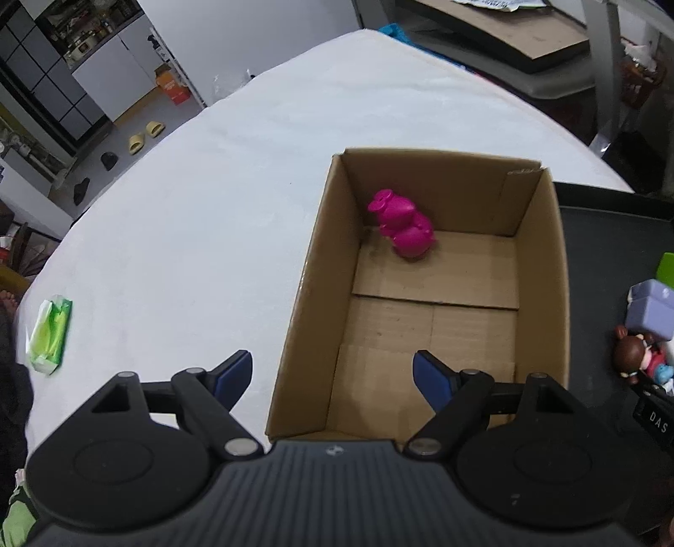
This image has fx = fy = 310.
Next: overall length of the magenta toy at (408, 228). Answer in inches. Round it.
2 in
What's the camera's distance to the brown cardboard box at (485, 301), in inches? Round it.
9 in
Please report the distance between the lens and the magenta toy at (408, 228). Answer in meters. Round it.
0.23 m
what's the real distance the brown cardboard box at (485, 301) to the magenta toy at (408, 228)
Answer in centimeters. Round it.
8 cm
